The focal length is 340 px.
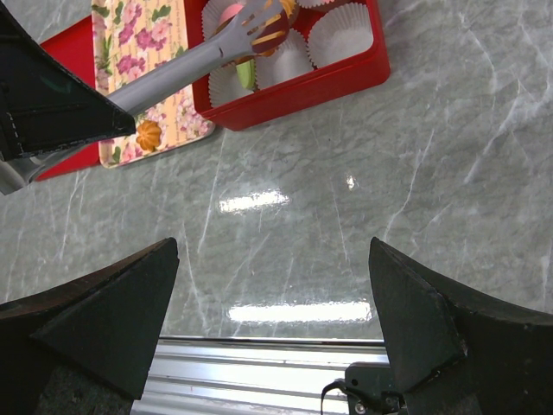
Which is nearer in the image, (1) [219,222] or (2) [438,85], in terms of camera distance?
(2) [438,85]

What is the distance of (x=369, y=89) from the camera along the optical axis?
1.137ft

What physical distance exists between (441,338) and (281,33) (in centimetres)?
29.2

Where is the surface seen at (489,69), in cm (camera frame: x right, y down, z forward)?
(18.4, -12.2, 30.0)

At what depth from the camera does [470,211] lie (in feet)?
0.982

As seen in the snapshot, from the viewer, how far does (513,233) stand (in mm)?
284

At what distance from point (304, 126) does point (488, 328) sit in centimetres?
33.5

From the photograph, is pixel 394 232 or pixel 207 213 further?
pixel 207 213

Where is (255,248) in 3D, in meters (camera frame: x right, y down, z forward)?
(-0.033, 0.050, 0.395)

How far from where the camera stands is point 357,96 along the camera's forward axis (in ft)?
1.154

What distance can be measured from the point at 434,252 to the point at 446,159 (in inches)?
3.41

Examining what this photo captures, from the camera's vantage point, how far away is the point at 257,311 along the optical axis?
0.389 m

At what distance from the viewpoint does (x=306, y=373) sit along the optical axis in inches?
14.05

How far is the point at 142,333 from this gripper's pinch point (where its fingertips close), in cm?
6.1

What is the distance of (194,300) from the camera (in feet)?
1.412

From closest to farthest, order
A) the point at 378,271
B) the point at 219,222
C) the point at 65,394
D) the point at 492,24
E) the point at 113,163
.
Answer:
1. the point at 65,394
2. the point at 378,271
3. the point at 492,24
4. the point at 219,222
5. the point at 113,163

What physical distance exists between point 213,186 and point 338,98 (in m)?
0.183

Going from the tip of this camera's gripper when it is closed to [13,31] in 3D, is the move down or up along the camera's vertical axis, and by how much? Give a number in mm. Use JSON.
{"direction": "up", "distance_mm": 110}

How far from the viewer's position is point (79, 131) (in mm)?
216

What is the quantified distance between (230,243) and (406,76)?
10.44 inches

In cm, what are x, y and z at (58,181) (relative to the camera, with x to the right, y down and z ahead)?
(-38.6, -4.0, 57.6)

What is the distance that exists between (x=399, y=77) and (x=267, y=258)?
0.774ft

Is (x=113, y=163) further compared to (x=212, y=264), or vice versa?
(x=113, y=163)

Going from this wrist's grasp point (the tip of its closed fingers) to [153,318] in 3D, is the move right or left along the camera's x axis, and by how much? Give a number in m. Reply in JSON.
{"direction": "left", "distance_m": 0.042}

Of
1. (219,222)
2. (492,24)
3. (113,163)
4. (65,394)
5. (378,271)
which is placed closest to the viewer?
(65,394)

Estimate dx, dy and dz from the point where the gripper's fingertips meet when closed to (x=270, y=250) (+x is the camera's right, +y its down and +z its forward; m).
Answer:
(-0.010, 0.032, 0.237)

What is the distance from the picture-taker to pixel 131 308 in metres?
0.106
